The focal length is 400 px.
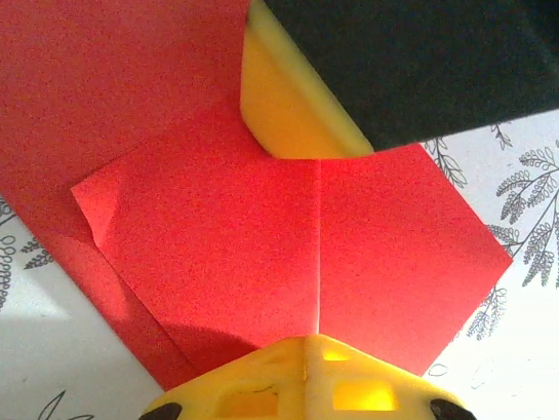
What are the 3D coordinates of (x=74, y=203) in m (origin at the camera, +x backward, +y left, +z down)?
(-0.092, 0.046, -0.001)

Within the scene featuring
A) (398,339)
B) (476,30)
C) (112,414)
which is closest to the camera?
(476,30)

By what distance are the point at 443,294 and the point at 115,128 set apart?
0.323 ft

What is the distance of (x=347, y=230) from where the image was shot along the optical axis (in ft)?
0.358

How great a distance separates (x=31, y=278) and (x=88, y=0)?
7.2 centimetres

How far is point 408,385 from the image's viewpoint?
0.221 feet

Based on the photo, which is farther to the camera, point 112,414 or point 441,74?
point 112,414

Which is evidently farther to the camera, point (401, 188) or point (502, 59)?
point (401, 188)

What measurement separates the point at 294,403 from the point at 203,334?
3.4cm

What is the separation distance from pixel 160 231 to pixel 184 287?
0.014 metres

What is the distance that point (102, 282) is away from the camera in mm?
89

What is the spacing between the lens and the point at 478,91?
0.204ft

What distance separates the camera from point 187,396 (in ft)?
0.220

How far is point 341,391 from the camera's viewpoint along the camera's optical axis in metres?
0.071

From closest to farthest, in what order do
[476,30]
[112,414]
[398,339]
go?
1. [476,30]
2. [112,414]
3. [398,339]

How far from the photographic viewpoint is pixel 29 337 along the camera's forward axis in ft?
0.273

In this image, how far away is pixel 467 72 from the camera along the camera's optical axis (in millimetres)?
62

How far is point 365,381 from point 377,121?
4.6 centimetres

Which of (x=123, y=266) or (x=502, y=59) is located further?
(x=123, y=266)

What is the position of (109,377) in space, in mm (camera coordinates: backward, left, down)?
(-85, 36, 35)

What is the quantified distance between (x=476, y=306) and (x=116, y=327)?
9.7 centimetres

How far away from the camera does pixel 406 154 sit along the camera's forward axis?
12.1 cm

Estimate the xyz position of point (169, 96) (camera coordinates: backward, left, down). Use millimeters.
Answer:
(-105, 28, -30)
